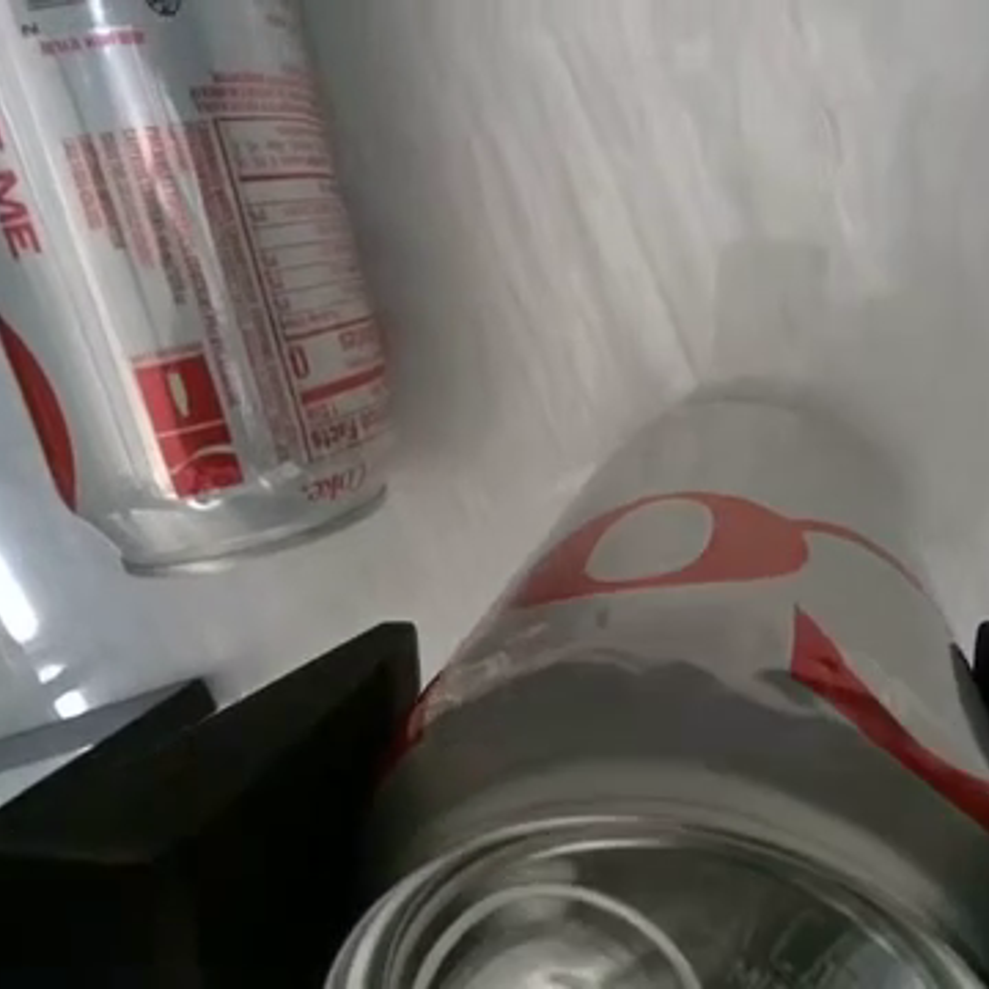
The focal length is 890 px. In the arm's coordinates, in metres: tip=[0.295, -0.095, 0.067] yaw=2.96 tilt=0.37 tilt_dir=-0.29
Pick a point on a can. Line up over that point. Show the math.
Can: at (119, 111)
Spot straight below the gripper: (683, 657)
Error right in the image ≈ -0.089 m
Error up in the image ≈ 0.067 m
Image right, in the arm's axes = (cos(yaw), sin(yaw)) = (cos(2.96), sin(2.96)) = (-0.984, 0.181)
Image up, in the arm's axes = (-sin(yaw), cos(yaw)) = (-0.181, -0.984)
Move = error right · image right + error up · image up = -0.089 · (-0.984, 0.181) + 0.067 · (-0.181, -0.984) = (0.075, -0.082) m
New position = tip + move = (0.295, -0.095) + (0.075, -0.082) = (0.370, -0.177) m
Distance to move = √(0.075² + (-0.082)²) = 0.111 m
Already lined up (within 0.02 m)? 0.111 ≥ 0.02, so no
